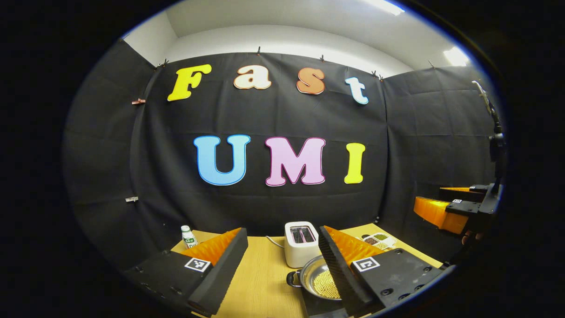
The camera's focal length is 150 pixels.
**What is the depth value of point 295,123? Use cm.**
88.1

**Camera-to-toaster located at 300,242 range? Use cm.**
48.5

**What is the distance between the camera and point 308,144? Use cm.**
88.6

